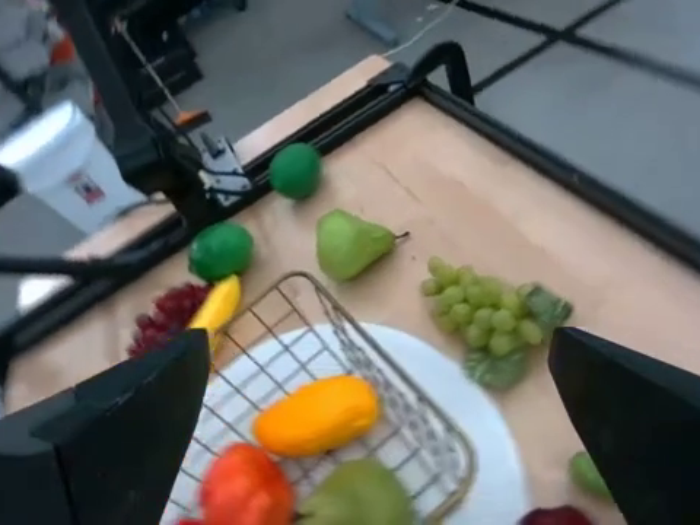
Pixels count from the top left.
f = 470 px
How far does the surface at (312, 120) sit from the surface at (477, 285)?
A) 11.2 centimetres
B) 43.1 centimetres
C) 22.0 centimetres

B

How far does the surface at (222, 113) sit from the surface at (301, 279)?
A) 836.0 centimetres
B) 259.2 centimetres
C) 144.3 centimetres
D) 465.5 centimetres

B

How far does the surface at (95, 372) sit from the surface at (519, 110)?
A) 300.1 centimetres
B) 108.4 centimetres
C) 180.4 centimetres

C

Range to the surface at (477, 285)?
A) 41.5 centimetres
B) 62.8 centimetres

A

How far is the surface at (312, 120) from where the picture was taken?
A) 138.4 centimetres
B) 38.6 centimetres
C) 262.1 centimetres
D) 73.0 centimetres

D

